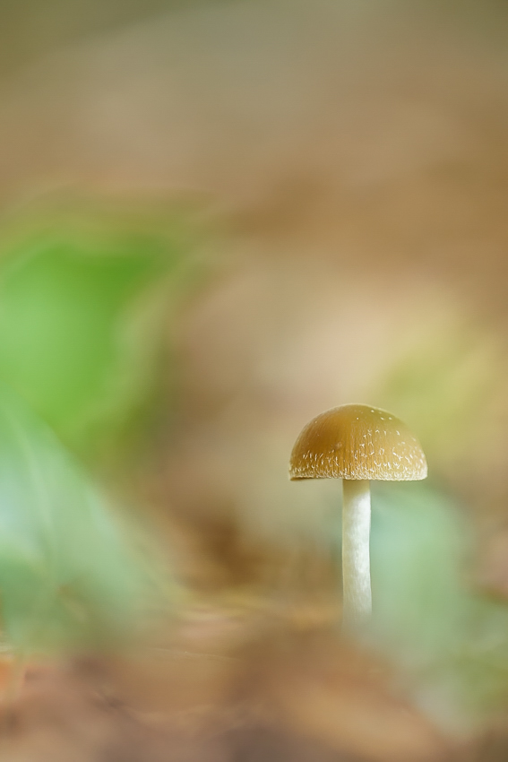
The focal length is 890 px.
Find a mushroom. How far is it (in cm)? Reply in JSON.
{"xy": [356, 465], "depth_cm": 15.4}
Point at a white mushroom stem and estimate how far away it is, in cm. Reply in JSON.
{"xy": [355, 554], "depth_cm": 16.3}
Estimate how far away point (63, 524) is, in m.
0.11
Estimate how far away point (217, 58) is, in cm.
18.5
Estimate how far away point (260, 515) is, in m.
0.18
